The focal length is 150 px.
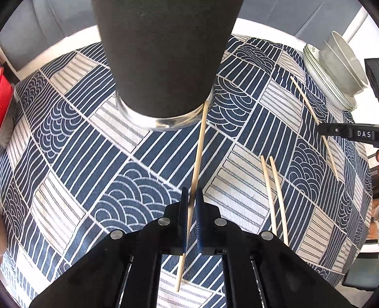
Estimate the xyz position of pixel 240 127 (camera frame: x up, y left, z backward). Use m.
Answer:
(0.030, -0.058, -0.166)

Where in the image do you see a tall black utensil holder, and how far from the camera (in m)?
(164, 55), 0.080 m

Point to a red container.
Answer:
[1,103]

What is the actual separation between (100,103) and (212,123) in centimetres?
13.9

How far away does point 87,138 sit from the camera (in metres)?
0.143

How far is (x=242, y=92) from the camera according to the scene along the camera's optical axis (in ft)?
0.606

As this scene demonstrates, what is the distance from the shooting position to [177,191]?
13.8 centimetres

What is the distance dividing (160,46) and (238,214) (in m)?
0.154

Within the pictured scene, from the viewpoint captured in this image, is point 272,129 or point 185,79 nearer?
point 185,79

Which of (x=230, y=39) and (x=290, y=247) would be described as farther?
(x=230, y=39)

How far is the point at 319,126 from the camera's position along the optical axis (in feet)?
0.625

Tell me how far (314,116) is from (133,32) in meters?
0.285

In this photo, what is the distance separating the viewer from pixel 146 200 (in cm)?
13.2

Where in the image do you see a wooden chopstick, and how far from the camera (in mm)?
(199, 147), 144 mm

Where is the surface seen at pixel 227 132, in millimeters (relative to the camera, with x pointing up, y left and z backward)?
(23, -42, -162)

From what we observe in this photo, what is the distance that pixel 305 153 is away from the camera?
16.9 centimetres

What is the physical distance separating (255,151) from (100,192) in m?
0.169

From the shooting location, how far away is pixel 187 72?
0.322 ft

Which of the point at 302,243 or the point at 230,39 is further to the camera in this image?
the point at 230,39

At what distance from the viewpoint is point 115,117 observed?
154 millimetres
